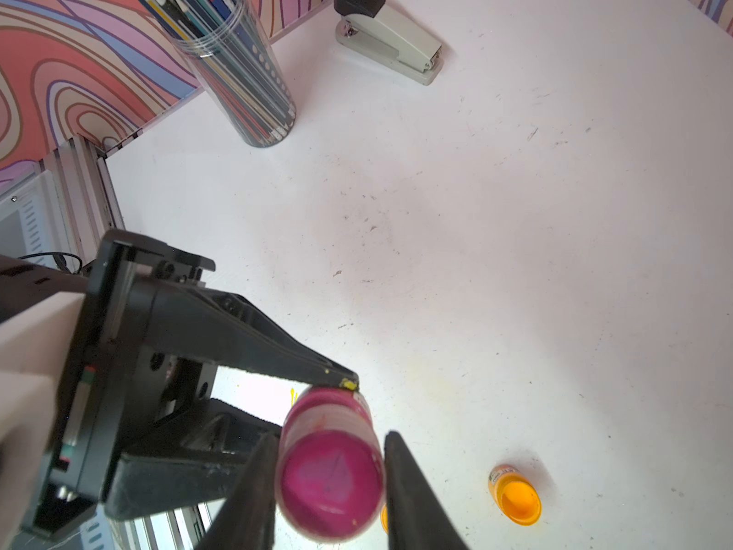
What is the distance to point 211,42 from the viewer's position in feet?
0.860

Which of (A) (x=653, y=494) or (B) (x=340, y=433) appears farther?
(A) (x=653, y=494)

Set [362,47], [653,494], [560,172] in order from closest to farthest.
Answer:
[653,494] → [560,172] → [362,47]

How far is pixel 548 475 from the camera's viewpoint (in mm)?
295

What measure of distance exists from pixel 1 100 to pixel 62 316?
52.5 cm

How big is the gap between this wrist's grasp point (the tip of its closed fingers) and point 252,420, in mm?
70

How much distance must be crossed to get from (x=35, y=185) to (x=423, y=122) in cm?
58.6

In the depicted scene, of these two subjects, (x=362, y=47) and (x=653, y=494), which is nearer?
(x=653, y=494)

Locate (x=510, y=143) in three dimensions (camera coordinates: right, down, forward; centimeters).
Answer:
(15.8, -13.7, 36.4)

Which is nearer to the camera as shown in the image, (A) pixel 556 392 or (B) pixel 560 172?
(A) pixel 556 392

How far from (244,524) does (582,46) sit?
0.506 m

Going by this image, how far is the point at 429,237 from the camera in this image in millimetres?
350

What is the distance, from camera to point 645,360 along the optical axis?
0.308 m

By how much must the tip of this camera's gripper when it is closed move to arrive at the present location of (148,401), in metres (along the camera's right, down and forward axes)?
(-0.072, -0.006, 0.012)

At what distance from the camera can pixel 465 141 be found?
369 millimetres

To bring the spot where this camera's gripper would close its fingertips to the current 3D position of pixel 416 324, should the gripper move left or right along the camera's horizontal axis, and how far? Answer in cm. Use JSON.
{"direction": "right", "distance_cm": 6.0}

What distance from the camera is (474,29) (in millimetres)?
399

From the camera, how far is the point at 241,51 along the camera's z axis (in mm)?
286

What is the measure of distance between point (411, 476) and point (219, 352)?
2.92 inches

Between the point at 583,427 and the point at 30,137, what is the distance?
30.42 inches

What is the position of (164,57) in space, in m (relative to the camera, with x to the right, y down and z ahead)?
(-0.302, -0.301, 0.427)

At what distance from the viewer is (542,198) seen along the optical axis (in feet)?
1.138

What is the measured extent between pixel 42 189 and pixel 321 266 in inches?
18.24

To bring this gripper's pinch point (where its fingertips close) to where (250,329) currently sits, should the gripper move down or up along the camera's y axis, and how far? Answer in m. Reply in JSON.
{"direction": "up", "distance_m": 0.031}

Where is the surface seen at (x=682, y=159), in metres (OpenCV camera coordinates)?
(0.310, -0.106, 0.342)

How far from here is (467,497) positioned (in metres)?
0.296

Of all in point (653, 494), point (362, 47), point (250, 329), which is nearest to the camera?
point (250, 329)
